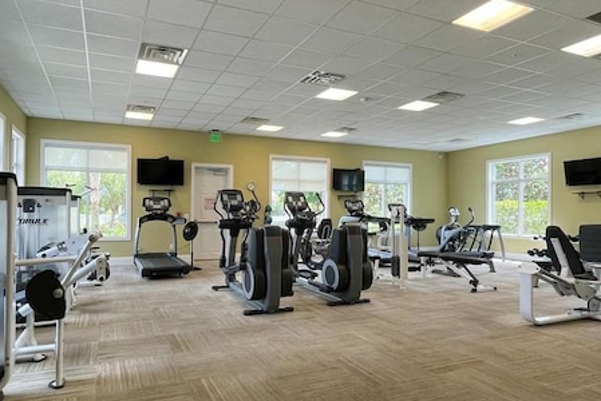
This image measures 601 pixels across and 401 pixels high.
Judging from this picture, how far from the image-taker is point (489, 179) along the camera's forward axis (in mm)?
12055

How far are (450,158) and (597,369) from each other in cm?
1091

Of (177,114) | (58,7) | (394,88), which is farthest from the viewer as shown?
(177,114)

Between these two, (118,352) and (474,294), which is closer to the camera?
(118,352)

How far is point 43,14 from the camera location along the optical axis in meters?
4.07

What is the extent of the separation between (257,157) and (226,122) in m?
1.72

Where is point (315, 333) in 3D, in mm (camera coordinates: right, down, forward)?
(138, 1338, 3893)

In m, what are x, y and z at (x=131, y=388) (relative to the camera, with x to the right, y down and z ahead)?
(-1.15, 1.28, 2.52)

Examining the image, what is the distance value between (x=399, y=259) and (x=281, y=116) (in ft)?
12.7

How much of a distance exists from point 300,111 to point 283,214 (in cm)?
347

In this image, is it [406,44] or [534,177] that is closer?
[406,44]

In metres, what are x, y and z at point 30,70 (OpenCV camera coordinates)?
(-3.90, -1.86, 5.60)

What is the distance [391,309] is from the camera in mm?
5004

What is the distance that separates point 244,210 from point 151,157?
3823 mm

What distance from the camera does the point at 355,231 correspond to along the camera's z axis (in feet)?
17.2

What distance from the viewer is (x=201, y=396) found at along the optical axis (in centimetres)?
244

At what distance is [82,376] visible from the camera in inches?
105

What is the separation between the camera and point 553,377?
2.94 m

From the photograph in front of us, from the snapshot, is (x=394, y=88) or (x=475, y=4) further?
(x=394, y=88)

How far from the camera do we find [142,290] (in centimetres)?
588

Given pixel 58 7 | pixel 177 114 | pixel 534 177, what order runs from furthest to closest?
1. pixel 534 177
2. pixel 177 114
3. pixel 58 7

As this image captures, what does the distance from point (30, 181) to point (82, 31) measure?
5.25m

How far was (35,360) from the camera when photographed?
2945mm
